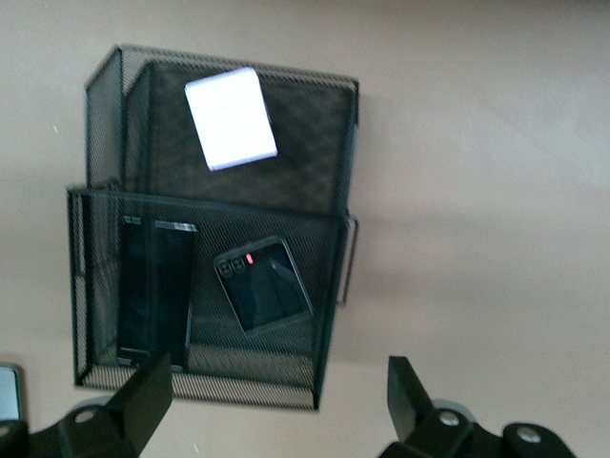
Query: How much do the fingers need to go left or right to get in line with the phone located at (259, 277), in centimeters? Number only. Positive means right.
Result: -3.2
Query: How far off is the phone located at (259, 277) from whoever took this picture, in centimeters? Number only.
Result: 34.7
